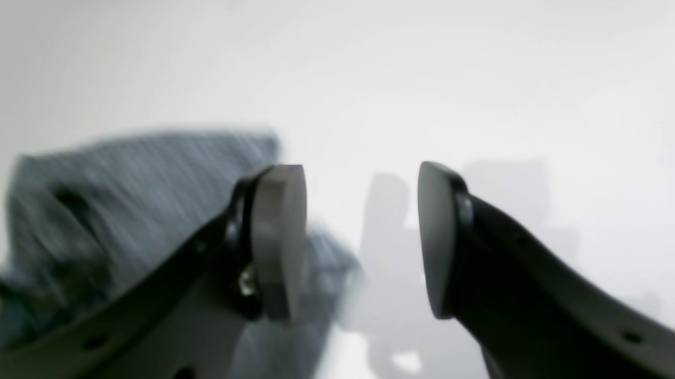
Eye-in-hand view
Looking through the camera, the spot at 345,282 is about 191 mm away.
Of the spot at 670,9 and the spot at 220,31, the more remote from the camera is the spot at 220,31.
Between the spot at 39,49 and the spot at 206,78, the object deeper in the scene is the spot at 39,49.
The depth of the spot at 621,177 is 176 mm.
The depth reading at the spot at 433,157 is 199 mm.
